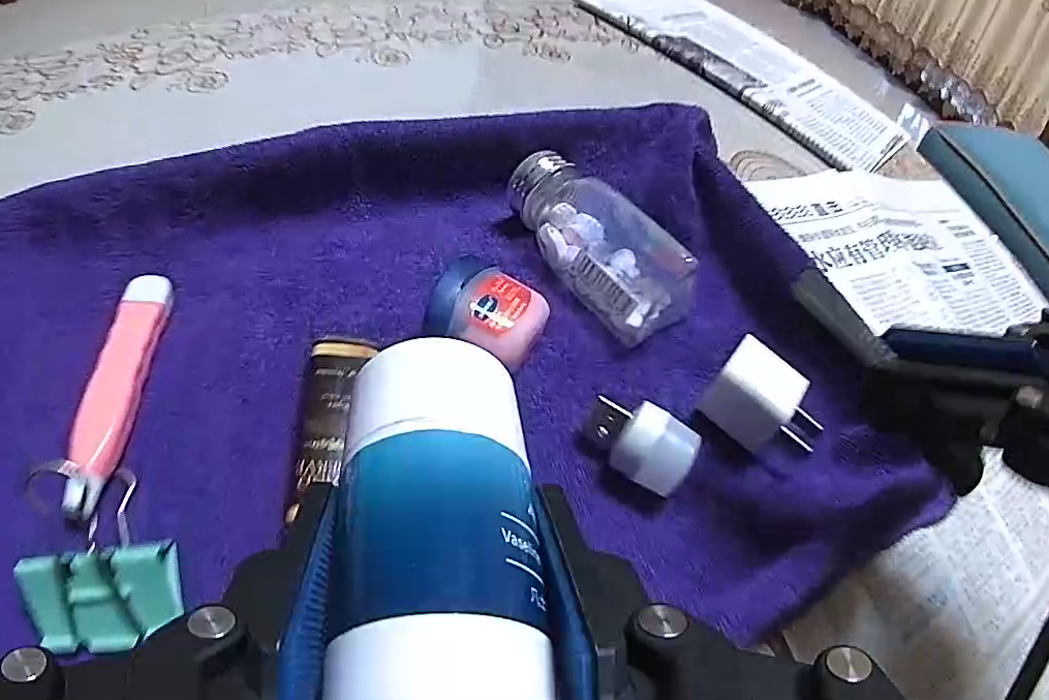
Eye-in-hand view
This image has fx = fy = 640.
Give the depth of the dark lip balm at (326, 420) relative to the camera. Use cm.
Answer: 18.0
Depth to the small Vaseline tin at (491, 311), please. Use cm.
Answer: 20.3
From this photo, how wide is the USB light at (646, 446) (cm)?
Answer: 2.3
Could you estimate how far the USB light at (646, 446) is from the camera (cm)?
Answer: 17.7
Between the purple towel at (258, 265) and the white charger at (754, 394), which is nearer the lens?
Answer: white charger
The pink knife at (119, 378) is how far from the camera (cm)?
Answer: 17.8
